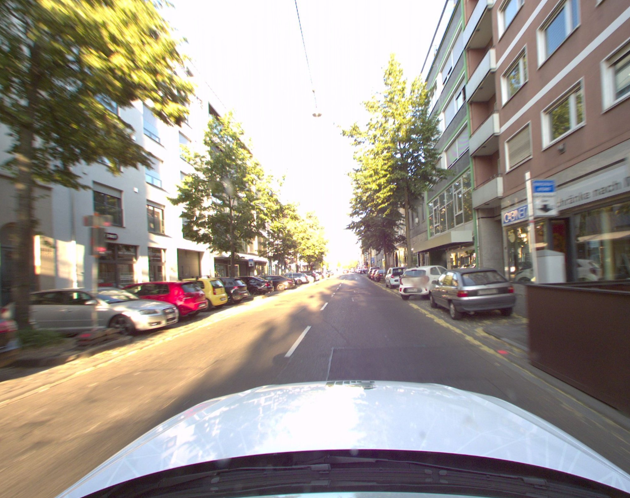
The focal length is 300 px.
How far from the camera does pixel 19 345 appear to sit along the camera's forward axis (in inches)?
214

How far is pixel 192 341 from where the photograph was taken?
302 inches

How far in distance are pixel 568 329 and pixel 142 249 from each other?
20.4m

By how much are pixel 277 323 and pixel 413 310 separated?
4.83 meters

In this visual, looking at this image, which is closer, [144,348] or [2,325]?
[2,325]

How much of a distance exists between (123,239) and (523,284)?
1894cm

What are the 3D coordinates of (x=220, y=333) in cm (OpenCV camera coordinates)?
(-256, 232, 851)

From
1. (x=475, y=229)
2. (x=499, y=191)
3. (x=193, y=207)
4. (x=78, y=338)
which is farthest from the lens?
(x=193, y=207)

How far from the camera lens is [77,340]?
791cm

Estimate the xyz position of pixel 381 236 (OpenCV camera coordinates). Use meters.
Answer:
(7.33, -1.28, 31.92)

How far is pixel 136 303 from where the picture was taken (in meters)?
9.04

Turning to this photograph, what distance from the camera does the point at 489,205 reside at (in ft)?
47.7

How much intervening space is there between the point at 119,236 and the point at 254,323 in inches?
471

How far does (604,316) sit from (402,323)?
5.28 metres

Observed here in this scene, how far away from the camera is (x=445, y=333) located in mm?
6465

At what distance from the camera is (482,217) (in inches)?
591

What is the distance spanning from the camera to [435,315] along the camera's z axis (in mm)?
8957

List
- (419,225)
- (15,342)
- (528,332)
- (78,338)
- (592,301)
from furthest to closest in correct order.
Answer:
1. (419,225)
2. (78,338)
3. (15,342)
4. (528,332)
5. (592,301)

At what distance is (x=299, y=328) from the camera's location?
801 cm

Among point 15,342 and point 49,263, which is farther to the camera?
point 49,263

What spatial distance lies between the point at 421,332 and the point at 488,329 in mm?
1444

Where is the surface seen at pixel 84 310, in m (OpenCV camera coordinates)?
(-6.08, 1.64, 8.66)

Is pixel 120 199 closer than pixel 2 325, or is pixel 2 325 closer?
pixel 2 325
